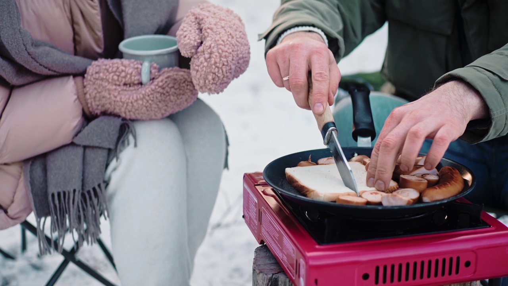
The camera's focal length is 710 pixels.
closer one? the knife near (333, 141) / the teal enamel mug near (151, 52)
The knife.
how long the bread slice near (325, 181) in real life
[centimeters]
~11.0 cm.
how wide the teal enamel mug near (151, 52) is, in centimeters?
~9.0 cm.
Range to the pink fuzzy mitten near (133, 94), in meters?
~1.039 m.
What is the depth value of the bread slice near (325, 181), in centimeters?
~88.4 cm.
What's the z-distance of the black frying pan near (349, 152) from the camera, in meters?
~0.984 m.
